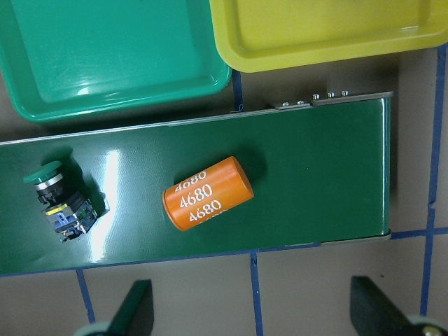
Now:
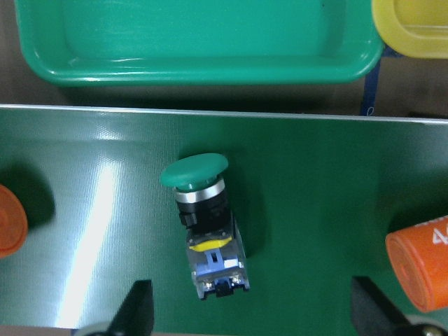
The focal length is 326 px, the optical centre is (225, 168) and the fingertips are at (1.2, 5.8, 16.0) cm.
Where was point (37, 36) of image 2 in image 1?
[21, 95]
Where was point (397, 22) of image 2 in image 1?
[234, 53]
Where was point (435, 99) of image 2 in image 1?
[283, 92]
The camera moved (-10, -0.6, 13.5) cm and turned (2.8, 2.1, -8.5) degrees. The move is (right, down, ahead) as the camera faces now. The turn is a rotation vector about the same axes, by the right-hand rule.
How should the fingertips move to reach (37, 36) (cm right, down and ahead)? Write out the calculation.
Match in image 1: (21, 95)
Lens distortion: small
Corrected for the turn = (21, 95) rotated by (-2.8, -2.1, 8.5) degrees = (19, 80)
Shift in y = 80 - 36 = 44 px
Pixels from centre = 80 - 168 = -88 px
Depth = (focal length * move down - pixels from centre * move ahead) / shift = (326 * (-0.6) - (-88) * 13.5) / 44 = (-195.6 - (-1188)) / 44 = 992.4 / 44 = 22.6 cm
Right of the camera = (x - centre x) * depth / focal length = (37 - 225) * 22.6 / 326 = -13.0 cm
Down from the camera = (y - centre y) * depth / focal length = (36 - 168) * 22.6 / 326 = -9.2 cm
From the fingertips = (right, down, depth) - fingertips = (-13.0, -9.2, 22.6) - (1.2, 5.8, 16.0) = (-14.2, -15.0, 6.6) cm
Is that point where the fingertips would close? no
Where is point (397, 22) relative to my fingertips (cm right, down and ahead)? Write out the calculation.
Match in image 1: (234, 53)
Lens distortion: small
Corrected for the turn = (234, 53) rotated by (-2.8, -2.1, 8.5) degrees = (237, 72)
Shift in x = 237 - 397 = -160 px
Pixels from centre = 237 - 225 = 12 px
Depth = (focal length * move right - pixels from centre * move ahead) / shift = (326 * (-10) - 12 * 13.5) / (-160) = (-3260 - 162) / (-160) = -3422 / (-160) = 21.4 cm
Right of the camera = (x - centre x) * depth / focal length = (397 - 225) * 21.4 / 326 = 11.3 cm
Down from the camera = (y - centre y) * depth / focal length = (22 - 168) * 21.4 / 326 = -9.6 cm
From the fingertips = (right, down, depth) - fingertips = (11.3, -9.6, 21.4) - (1.2, 5.8, 16.0) = (10.1, -15.4, 5.4) cm
Is that point where the fingertips would close? no
